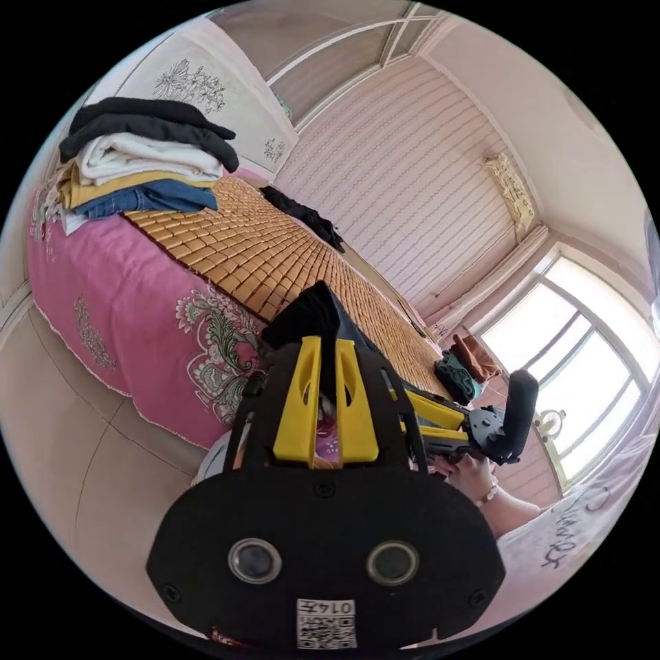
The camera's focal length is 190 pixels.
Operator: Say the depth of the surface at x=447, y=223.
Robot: I'd say 88.2 inches.
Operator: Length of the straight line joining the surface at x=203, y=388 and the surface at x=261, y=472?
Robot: Just about 10.6 inches.
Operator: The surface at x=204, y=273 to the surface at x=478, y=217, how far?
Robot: Roughly 137.1 inches.
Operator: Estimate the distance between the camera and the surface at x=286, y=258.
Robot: It's about 23.8 inches away.
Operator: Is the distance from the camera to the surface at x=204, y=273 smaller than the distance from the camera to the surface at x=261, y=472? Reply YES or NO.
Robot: NO
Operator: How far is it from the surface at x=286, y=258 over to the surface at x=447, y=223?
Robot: Just about 110.6 inches.
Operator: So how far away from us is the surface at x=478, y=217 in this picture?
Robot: I'd estimate 82.8 inches.
